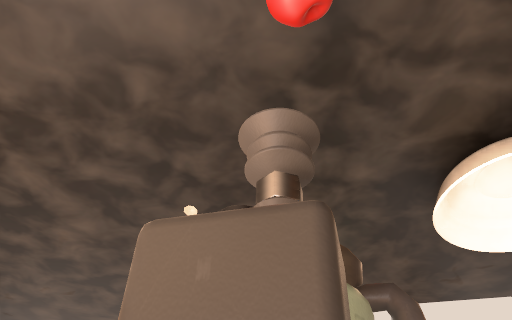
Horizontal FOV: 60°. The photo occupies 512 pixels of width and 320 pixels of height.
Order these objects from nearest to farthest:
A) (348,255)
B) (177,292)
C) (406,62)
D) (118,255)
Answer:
(177,292)
(348,255)
(406,62)
(118,255)

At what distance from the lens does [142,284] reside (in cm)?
6.4

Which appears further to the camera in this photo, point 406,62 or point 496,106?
point 496,106

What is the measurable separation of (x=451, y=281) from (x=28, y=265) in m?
0.557

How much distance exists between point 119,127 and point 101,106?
2.6cm

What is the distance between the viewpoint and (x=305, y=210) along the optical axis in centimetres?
6.5

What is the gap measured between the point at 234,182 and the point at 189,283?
37.8 cm

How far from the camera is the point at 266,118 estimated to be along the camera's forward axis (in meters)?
0.127

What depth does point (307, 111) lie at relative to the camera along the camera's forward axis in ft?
1.205

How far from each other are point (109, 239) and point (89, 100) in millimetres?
220

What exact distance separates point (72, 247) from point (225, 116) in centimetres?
29.9

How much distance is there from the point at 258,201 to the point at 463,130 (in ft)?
1.045

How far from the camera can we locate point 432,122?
373 mm

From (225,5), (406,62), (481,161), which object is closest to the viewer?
(225,5)

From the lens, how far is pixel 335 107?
363 millimetres

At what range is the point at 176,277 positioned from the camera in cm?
6.3

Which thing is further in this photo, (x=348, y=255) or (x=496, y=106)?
(x=496, y=106)

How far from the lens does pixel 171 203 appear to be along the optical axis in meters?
0.469

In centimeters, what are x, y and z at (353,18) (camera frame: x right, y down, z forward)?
(6.7, -9.7, 30.3)

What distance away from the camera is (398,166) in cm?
41.5

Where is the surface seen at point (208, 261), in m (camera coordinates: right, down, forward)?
(-0.007, 0.015, 0.063)

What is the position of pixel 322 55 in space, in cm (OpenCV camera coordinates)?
(4.9, -7.7, 32.6)

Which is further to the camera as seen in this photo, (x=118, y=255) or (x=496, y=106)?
(x=118, y=255)
